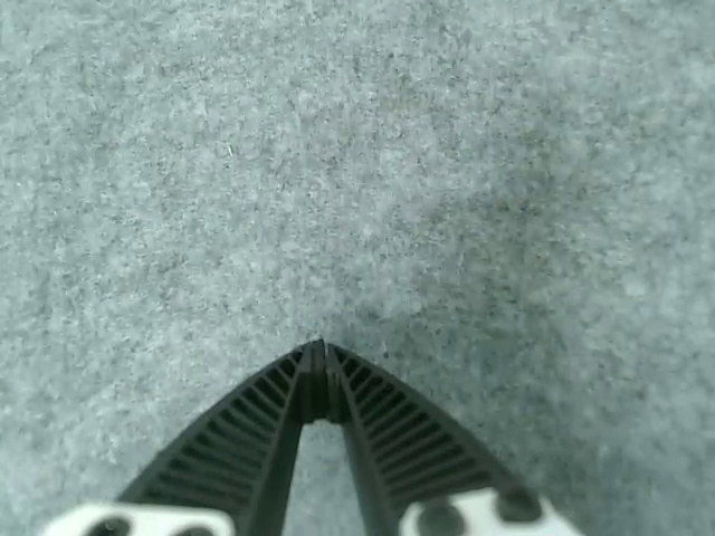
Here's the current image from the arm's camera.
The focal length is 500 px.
| camera depth of the spot at (475, 182) (mm) | 170 |
| distance camera to the spot at (257, 446) (mm) | 91 |
| depth at the spot at (473, 218) (mm) | 167 |
| camera range to the spot at (570, 172) (mm) | 168 |
| depth to the spot at (622, 127) (mm) | 171 |
| the spot at (163, 86) camera depth (mm) | 191 |
| direct distance the spot at (570, 172)–the spot at (475, 182) (mm) | 31 |
| camera range to the spot at (679, 97) (mm) | 172 |
